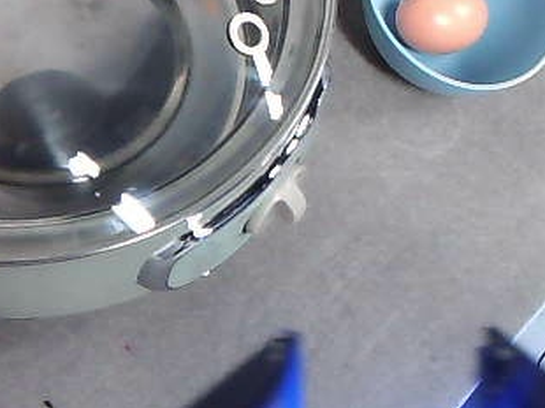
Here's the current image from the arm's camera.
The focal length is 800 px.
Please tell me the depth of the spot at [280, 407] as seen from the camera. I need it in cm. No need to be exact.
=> 11 cm.
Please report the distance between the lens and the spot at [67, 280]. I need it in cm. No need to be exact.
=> Looks like 31 cm.
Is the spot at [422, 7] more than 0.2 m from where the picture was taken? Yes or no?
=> yes
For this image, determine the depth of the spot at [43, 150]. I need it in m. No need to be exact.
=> That's 0.40 m.
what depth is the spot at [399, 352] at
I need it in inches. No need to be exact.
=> It's roughly 17 in from the lens.
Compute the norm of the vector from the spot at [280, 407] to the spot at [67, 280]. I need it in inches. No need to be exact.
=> ~8 in
